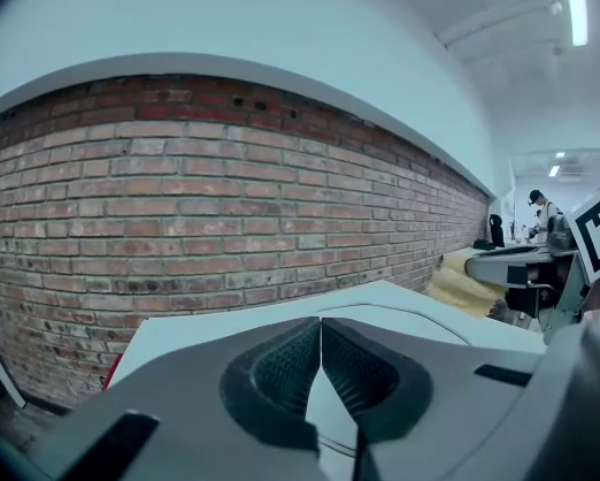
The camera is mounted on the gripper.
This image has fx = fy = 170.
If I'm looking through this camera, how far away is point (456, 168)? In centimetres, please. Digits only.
94.6

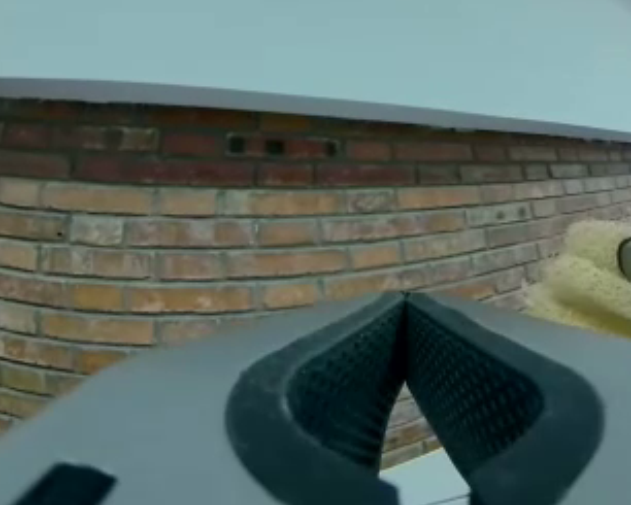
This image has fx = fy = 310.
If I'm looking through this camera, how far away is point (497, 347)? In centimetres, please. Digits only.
7.1

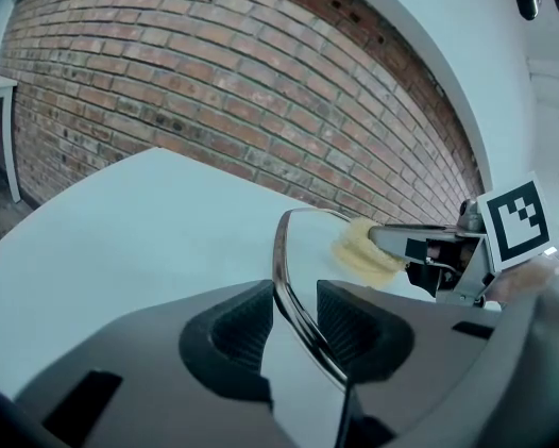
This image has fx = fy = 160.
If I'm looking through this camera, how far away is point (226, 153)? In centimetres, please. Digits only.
45.7

